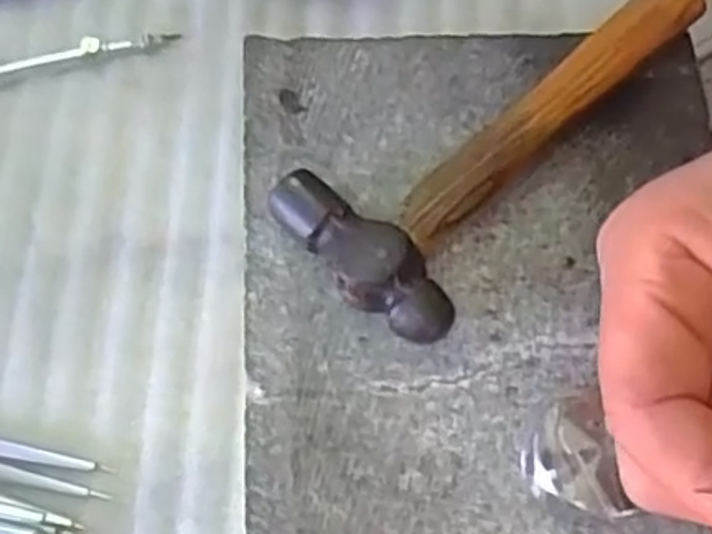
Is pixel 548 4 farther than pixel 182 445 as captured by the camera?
Yes

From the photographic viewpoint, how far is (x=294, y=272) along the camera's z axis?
285 mm

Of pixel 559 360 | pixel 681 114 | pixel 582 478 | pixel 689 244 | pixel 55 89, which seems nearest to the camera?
pixel 689 244

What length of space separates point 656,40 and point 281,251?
0.456 feet

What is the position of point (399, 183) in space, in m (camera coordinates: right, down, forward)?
(0.014, -0.026, 0.296)

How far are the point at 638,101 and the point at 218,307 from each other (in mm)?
162

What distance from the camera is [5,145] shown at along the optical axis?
374mm

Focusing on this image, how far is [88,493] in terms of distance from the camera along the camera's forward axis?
314 millimetres

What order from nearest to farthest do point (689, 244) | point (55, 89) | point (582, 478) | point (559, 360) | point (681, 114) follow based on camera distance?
1. point (689, 244)
2. point (582, 478)
3. point (559, 360)
4. point (681, 114)
5. point (55, 89)

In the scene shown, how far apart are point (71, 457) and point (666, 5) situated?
0.248m

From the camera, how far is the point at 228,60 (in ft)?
1.265

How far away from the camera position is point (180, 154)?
0.371 meters

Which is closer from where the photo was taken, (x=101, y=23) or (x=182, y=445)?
(x=182, y=445)

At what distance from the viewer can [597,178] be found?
29.6 cm

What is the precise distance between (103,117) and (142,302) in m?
0.085

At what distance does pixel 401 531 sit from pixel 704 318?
0.103 m

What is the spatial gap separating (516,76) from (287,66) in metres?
0.077

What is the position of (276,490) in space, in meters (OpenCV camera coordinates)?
(-0.022, 0.062, 0.258)

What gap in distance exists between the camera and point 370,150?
0.302m

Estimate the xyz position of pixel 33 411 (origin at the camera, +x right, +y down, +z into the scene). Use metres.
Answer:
(-0.112, 0.050, 0.326)

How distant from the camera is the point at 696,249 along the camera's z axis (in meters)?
0.193

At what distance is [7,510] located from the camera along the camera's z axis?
31.0cm

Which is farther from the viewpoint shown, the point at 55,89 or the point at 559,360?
the point at 55,89
